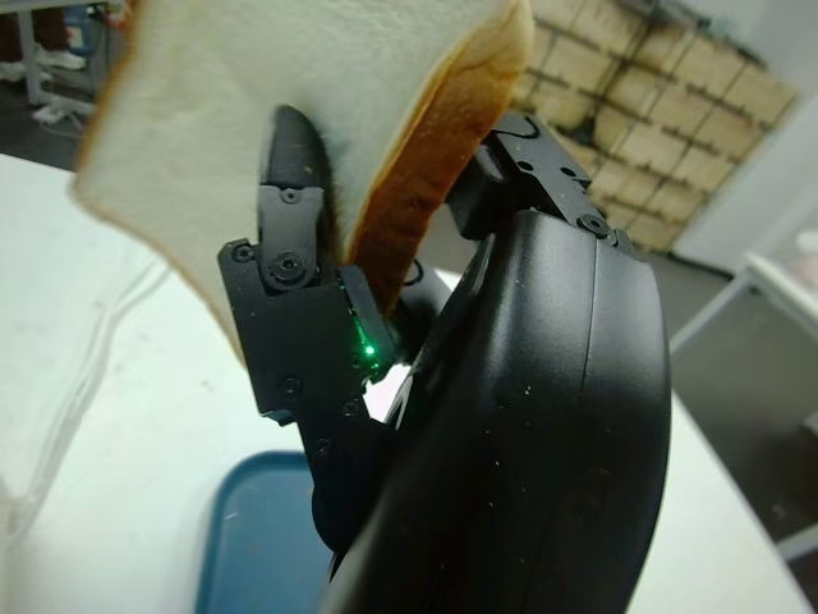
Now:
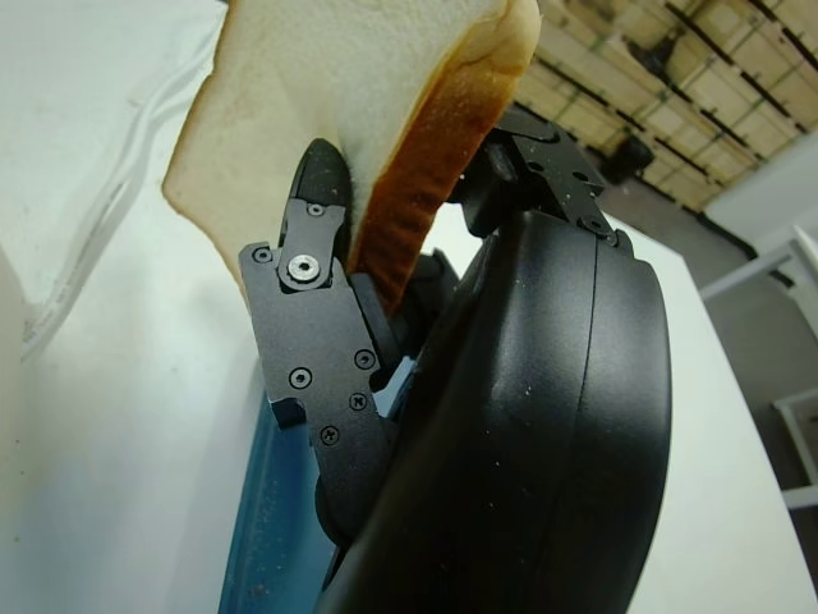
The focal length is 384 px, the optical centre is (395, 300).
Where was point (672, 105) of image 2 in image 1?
[609, 168]
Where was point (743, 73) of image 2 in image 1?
[664, 128]
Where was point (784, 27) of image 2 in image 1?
[687, 84]
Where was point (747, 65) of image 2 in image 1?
[665, 121]
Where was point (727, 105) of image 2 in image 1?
[659, 157]
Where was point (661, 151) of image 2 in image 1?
[613, 207]
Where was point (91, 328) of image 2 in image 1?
[62, 511]
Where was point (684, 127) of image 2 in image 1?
[626, 183]
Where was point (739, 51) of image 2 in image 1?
[654, 112]
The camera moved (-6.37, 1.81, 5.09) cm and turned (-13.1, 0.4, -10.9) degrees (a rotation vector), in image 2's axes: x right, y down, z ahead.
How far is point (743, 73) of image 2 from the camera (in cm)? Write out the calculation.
Same point in image 1: (664, 128)
Lens distortion: too large to triangulate
Depth by eye ≈ 218.8 cm
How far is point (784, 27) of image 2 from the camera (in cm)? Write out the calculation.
Same point in image 1: (687, 84)
Lens distortion: too large to triangulate
Depth by eye ≈ 196.3 cm
